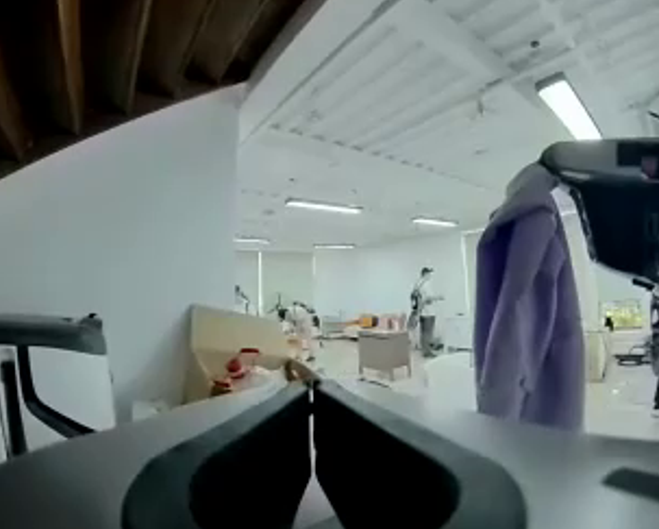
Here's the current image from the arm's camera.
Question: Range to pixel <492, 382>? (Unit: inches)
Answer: about 7.4 inches

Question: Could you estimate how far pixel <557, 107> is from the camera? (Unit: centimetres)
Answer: about 167.9 centimetres

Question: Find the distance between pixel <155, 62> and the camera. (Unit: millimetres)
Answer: about 1199 millimetres

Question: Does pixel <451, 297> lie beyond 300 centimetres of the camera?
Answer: yes

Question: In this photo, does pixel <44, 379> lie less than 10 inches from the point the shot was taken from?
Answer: no

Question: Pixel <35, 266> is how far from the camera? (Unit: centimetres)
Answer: about 116.9 centimetres

